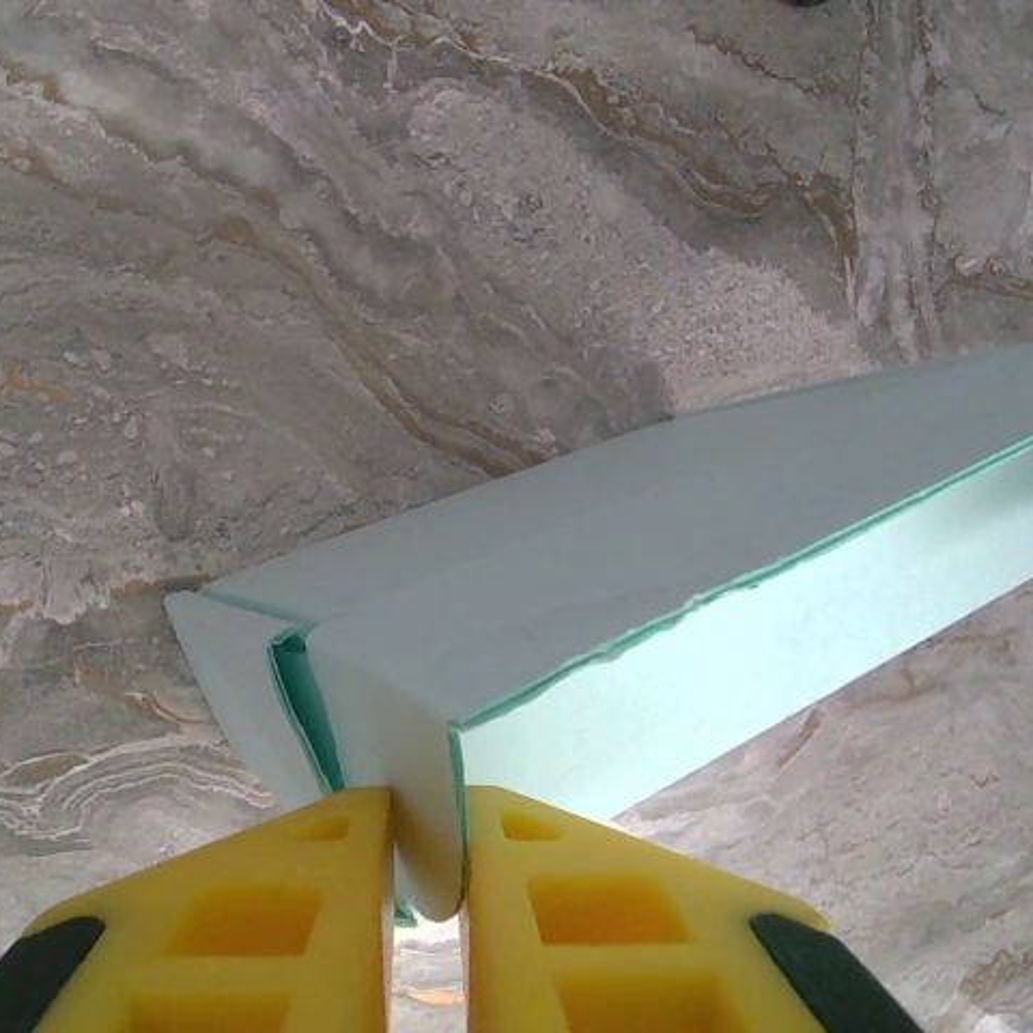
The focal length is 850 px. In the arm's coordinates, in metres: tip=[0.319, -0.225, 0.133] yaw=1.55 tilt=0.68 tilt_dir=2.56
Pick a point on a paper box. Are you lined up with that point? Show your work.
Paper box: pixel (564, 633)
Where the gripper would land if lowered vertically: (250, 729)
Error right in the image ≈ 0.018 m
Error up in the image ≈ 0.021 m
Image right, in the arm's axes = (cos(yaw), sin(yaw)) = (cos(1.55), sin(1.55)) = (0.021, 1.000)
Image up, in the arm's axes = (-sin(yaw), cos(yaw)) = (-1.000, 0.021)
Move = error right × image right + error up × image up = 0.018 × (0.021, 1.000) + 0.021 × (-1.000, 0.021) = (-0.021, 0.018) m
Target = tip + move = (0.319, -0.225) + (-0.021, 0.018) = (0.298, -0.207) m
Distance to move = √((-0.021)² + 0.018²) = 0.028 m
Lined up (within 0.02 m)? 0.028 ≥ 0.02, so no
